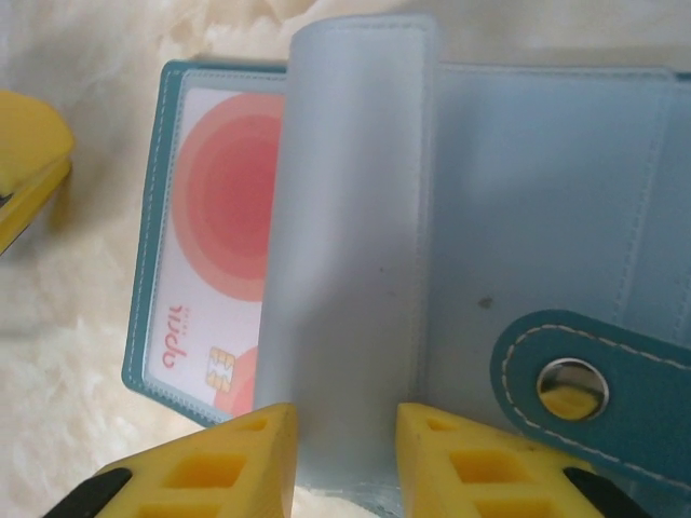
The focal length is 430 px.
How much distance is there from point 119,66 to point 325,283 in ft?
0.413

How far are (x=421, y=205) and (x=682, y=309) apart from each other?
4.9 cm

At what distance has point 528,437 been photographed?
0.076 m

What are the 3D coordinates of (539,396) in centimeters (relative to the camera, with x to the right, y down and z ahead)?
(3.5, 2.4, 7.5)

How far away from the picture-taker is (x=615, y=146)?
0.077m

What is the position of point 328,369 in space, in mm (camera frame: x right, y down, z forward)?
(-4, 23, 90)

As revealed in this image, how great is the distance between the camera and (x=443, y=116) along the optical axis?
91 millimetres

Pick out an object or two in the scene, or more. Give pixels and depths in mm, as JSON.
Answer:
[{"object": "snap button", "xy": [570, 386], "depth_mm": 73}, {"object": "card holder", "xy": [540, 162], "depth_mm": 83}, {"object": "pale blue inner leaf", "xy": [356, 216], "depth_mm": 88}]

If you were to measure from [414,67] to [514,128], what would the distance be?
0.024m

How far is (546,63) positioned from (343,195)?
0.157 feet

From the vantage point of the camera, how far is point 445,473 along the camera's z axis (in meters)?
0.062

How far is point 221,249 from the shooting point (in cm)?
11.6

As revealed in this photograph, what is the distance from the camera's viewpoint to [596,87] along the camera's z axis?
0.257 ft

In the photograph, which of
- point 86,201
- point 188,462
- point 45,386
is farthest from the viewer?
point 45,386

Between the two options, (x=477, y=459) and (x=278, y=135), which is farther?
(x=278, y=135)

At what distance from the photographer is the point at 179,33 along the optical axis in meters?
0.136

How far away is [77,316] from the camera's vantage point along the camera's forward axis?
17.1 cm

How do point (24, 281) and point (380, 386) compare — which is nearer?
point (380, 386)
